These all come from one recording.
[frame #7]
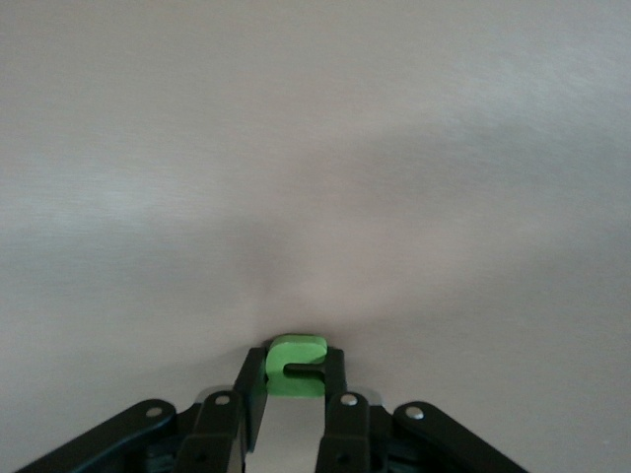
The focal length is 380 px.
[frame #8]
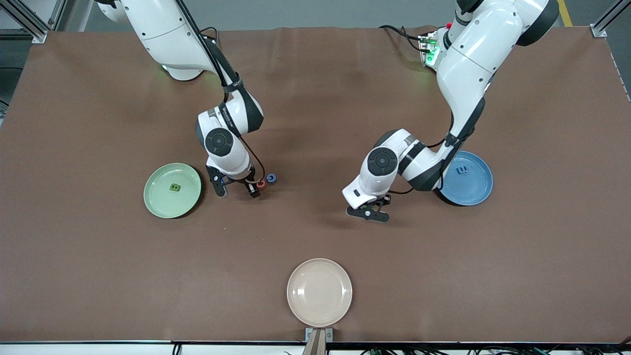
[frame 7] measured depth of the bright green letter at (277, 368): 14.7 cm
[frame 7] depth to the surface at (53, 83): 14.9 cm
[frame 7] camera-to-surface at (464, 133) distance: 14.6 cm
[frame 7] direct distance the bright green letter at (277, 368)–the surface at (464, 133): 11.5 cm
